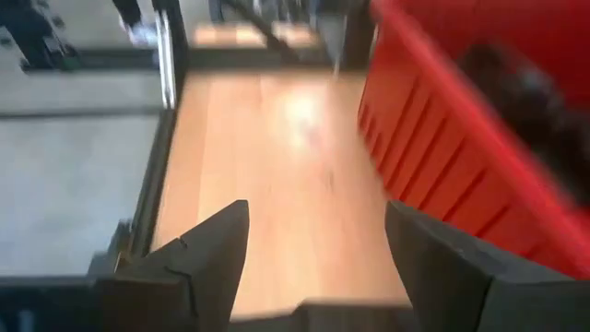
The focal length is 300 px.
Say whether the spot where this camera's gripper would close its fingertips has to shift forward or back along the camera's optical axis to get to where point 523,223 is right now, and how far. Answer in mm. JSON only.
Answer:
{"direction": "forward", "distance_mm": 92}

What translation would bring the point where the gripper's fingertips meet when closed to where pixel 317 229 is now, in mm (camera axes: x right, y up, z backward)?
(20, -63, -270)

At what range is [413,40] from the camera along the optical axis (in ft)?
1.042

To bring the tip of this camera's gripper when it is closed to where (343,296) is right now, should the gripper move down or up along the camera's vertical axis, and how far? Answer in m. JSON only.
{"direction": "down", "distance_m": 0.125}

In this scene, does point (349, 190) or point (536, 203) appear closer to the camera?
point (536, 203)

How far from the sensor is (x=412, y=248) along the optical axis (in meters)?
0.087

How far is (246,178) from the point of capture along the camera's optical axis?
16.91 inches

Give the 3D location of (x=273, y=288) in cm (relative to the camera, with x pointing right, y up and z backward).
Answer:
(-2.2, -13.6, -33.0)

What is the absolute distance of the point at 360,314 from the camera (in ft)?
0.888

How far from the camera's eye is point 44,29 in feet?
1.840

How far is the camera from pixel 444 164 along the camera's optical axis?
0.284 metres

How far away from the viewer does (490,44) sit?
1.429 ft

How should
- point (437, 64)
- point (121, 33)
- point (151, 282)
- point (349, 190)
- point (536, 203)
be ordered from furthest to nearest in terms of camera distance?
point (121, 33), point (349, 190), point (437, 64), point (536, 203), point (151, 282)

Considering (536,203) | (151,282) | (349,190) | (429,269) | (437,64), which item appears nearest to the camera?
(151,282)

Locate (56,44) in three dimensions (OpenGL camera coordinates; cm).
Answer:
(-46.1, 23.3, -58.3)

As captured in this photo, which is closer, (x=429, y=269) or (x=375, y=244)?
(x=429, y=269)

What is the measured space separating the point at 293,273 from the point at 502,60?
406 millimetres

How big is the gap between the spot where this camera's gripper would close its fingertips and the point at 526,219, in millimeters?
169

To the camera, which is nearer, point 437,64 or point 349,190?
point 437,64

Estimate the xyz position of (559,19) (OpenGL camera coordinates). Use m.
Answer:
(0.378, 0.206, -0.428)

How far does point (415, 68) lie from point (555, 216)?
194 mm

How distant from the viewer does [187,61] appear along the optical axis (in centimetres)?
62.3

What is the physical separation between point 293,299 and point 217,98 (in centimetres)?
38.1

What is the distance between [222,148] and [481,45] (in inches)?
16.27

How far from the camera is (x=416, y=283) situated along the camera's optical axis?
87 mm

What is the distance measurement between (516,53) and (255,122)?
1.377 feet

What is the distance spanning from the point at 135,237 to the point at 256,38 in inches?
20.62
